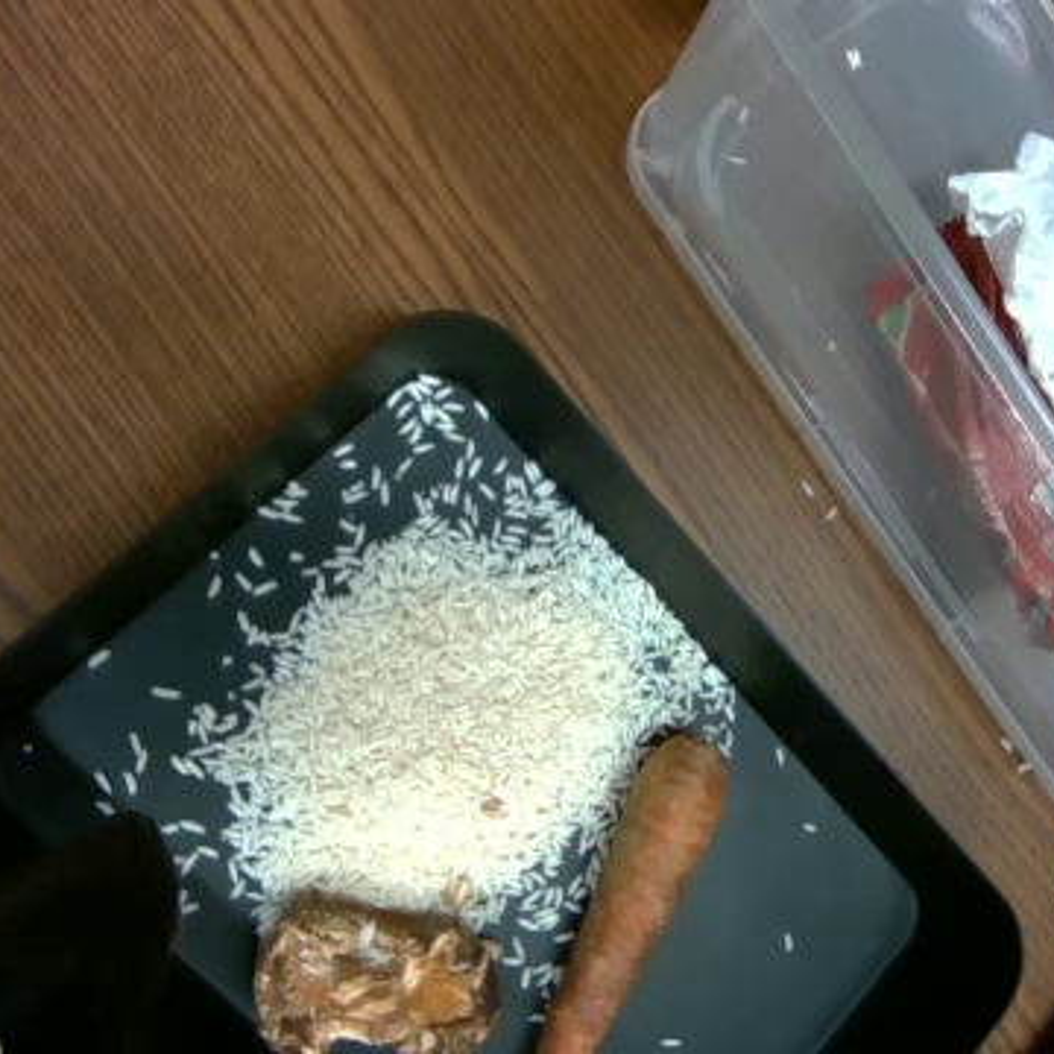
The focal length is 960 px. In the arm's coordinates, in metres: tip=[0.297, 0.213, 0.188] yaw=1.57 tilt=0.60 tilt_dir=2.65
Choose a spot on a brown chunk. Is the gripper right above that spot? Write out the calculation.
Brown chunk: at (373, 982)
Spot straight below the gripper: (422, 681)
Error right in the image ≈ -0.013 m
Error up in the image ≈ -0.078 m
Image right, in the arm's axes = (cos(yaw), sin(yaw)) = (cos(1.57), sin(1.57)) = (0.001, 1.000)
Image up, in the arm's axes = (-sin(yaw), cos(yaw)) = (-1.000, 0.001)
Move = error right · image right + error up · image up = -0.013 · (0.001, 1.000) + (-0.078) · (-1.000, 0.001) = (0.078, -0.013) m
Target = tip + move = (0.297, 0.213) + (0.078, -0.013) = (0.375, 0.200) m
Distance to move = √(0.078² + (-0.013)²) = 0.079 m
Lined up (within 0.02 m)? 0.079 ≥ 0.02, so no
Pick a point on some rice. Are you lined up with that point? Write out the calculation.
Rice: at (449, 689)
Spot straight below the gripper: (422, 681)
Error right in the image ≈ 0.007 m
Error up in the image ≈ -0.002 m
Image right, in the arm's axes = (cos(yaw), sin(yaw)) = (cos(1.57), sin(1.57)) = (0.001, 1.000)
Image up, in the arm's axes = (-sin(yaw), cos(yaw)) = (-1.000, 0.001)
Move = error right · image right + error up · image up = 0.007 · (0.001, 1.000) + (-0.002) · (-1.000, 0.001) = (0.002, 0.007) m
Target = tip + move = (0.297, 0.213) + (0.002, 0.007) = (0.299, 0.220) m
Distance to move = √(0.002² + 0.007²) = 0.007 m
Lined up (within 0.02 m)? 0.007 < 0.02, so yes
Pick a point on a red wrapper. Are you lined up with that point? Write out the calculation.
Red wrapper: at (1011, 502)
Spot straight below the gripper: (422, 681)
Error right in the image ≈ 0.164 m
Error up in the image ≈ 0.055 m
Image right, in the arm's axes = (cos(yaw), sin(yaw)) = (cos(1.57), sin(1.57)) = (0.001, 1.000)
Image up, in the arm's axes = (-sin(yaw), cos(yaw)) = (-1.000, 0.001)
Move = error right · image right + error up · image up = 0.164 · (0.001, 1.000) + 0.055 · (-1.000, 0.001) = (-0.055, 0.164) m
Target = tip + move = (0.297, 0.213) + (-0.055, 0.164) = (0.242, 0.377) m
Distance to move = √((-0.055)² + 0.164²) = 0.173 m
Lined up (within 0.02 m)? 0.173 ≥ 0.02, so no
